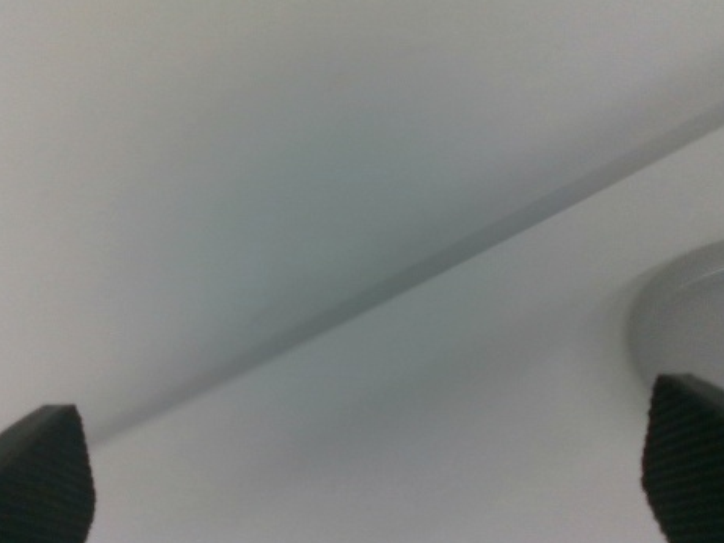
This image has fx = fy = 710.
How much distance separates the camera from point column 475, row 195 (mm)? Depth: 626 mm.
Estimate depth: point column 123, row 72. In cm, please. 45.4 cm, roughly.
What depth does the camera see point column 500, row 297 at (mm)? 544 mm or so.
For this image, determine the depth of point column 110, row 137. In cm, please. About 47.4 cm from the camera.
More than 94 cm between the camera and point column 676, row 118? No
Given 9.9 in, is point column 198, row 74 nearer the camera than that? No
